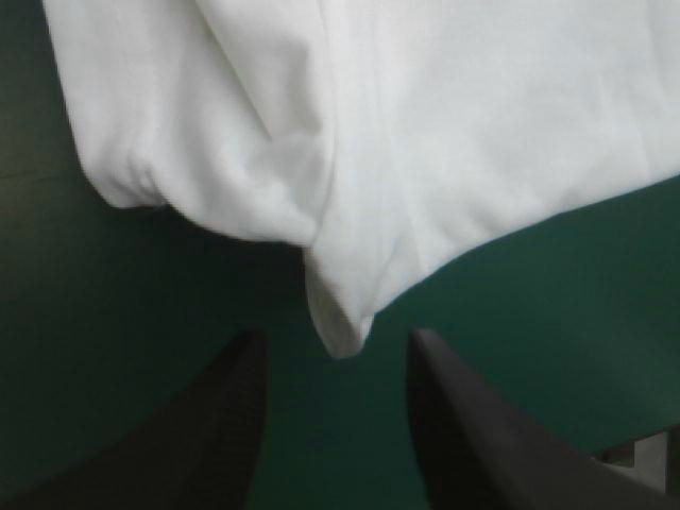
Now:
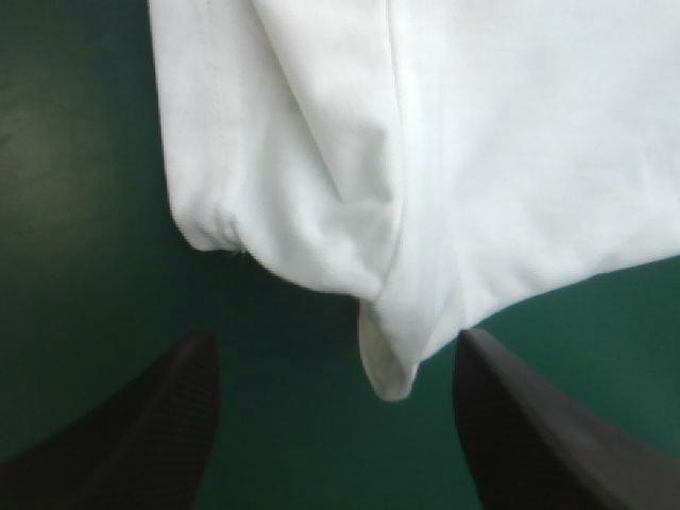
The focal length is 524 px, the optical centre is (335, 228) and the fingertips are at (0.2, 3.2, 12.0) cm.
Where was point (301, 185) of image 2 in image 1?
[223, 123]
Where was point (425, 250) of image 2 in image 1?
[365, 185]
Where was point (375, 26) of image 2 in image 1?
out of view
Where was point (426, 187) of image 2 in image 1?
[362, 113]
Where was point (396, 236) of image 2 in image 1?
[330, 171]
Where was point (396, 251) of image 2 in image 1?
[331, 187]
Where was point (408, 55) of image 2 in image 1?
out of view
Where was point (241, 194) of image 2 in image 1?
[157, 139]
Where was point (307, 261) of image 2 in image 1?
[234, 208]
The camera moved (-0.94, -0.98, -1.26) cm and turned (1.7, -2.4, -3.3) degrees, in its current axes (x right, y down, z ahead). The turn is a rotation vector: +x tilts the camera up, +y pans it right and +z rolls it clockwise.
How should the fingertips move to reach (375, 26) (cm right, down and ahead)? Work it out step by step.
Same point in image 1: out of view, so can't triangulate
Estimated depth ≈ 13.9 cm
Right of the camera = (x − centre x) × depth ÷ focal length = (375 − 335) × 13.9 ÷ 524 = 1.1 cm
Down from the camera = (y − centre y) × depth ÷ focal length = (26 − 228) × 13.9 ÷ 524 = -5.4 cm
Offset = (right, down, depth) − fingertips = (1.1, -5.4, 13.9) − (0.2, 3.2, 12.0) = (0.9, -8.6, 1.9) cm
Between the fingers? no
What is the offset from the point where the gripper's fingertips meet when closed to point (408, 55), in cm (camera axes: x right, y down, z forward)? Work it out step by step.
Same point in image 1: out of view, so can't triangulate
Estimated depth ≈ 14.3 cm
Right of the camera = (x − centre x) × depth ÷ focal length = (408 − 335) × 14.3 ÷ 524 = 2.0 cm
Down from the camera = (y − centre y) × depth ÷ focal length = (55 − 228) × 14.3 ÷ 524 = -4.7 cm
Offset = (right, down, depth) − fingertips = (2.0, -4.7, 14.3) − (0.2, 3.2, 12.0) = (1.8, -7.9, 2.3) cm
Between the fingers? no
